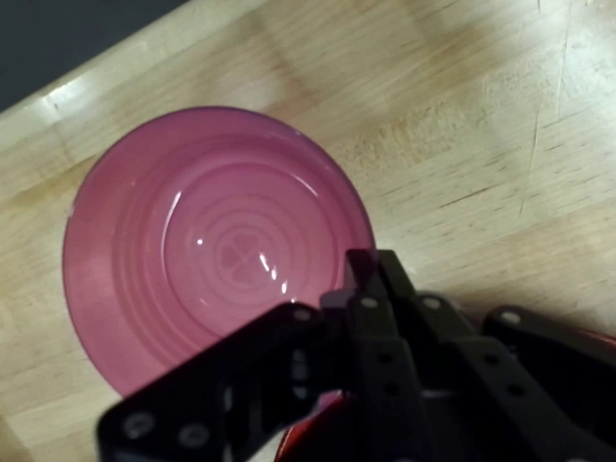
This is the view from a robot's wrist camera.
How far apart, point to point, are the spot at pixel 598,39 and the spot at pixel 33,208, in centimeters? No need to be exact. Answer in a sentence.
The actual distance between the spot at pixel 598,39 and the spot at pixel 33,208 is close to 31 cm.
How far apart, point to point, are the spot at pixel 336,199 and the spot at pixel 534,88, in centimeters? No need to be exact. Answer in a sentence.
The actual distance between the spot at pixel 336,199 and the spot at pixel 534,88 is close to 12 cm.
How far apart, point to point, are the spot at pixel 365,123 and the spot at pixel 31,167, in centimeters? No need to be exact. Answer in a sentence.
The actual distance between the spot at pixel 365,123 and the spot at pixel 31,167 is close to 19 cm.
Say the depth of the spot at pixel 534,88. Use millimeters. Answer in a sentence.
The spot at pixel 534,88 lies at roughly 224 mm from the camera.
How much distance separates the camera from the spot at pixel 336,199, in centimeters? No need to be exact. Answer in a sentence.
From the lens, the spot at pixel 336,199 is about 18 cm away.
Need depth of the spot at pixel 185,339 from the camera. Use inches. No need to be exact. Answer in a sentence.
The spot at pixel 185,339 appears at a camera distance of 8 in.
